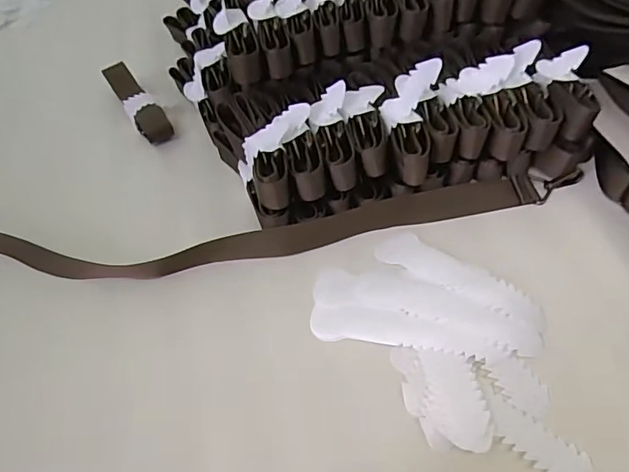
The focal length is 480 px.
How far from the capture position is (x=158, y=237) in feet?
1.833

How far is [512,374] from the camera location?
16.07 inches

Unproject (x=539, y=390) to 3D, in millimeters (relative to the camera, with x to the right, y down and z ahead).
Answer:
(187, 130, 399)

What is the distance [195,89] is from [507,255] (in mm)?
472

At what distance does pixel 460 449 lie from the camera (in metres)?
0.362

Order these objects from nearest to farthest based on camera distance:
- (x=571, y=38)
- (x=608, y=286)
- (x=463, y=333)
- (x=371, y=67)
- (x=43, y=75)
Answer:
(x=463, y=333), (x=608, y=286), (x=371, y=67), (x=571, y=38), (x=43, y=75)

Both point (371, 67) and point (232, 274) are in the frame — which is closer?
point (232, 274)

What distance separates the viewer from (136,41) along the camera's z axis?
88.9cm

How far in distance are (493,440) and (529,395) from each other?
0.054 meters

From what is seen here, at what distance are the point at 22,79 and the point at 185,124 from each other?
363 millimetres

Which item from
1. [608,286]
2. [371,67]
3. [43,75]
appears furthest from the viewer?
[43,75]

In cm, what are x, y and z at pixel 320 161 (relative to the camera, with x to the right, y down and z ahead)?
(0.5, -7.5, 51.1)

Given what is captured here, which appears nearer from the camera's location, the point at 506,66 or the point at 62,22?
the point at 506,66

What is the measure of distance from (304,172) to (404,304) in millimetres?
170

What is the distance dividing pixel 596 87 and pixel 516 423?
0.464 metres

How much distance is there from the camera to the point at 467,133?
532 mm

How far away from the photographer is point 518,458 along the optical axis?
1.170ft

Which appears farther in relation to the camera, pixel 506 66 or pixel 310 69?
pixel 310 69

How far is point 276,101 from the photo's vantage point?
59.8 cm

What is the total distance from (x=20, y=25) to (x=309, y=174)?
0.789 m

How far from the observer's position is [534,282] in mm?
484

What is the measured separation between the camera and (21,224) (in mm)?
549

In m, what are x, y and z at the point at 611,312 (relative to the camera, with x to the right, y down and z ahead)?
(0.275, 0.073, 0.451)
